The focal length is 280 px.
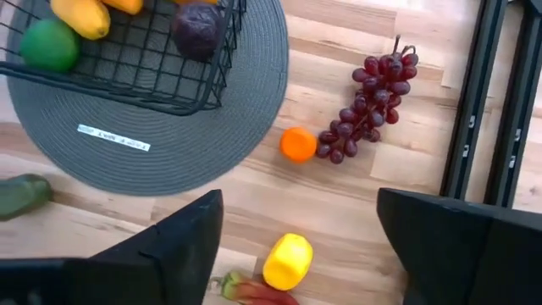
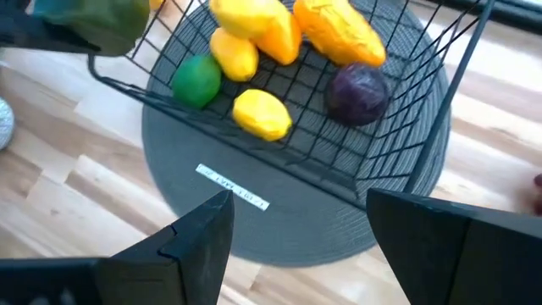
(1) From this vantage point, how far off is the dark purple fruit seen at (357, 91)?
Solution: 26.7 centimeters
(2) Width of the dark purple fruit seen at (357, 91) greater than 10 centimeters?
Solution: no
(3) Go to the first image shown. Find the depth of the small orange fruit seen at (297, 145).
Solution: 32.2 centimeters
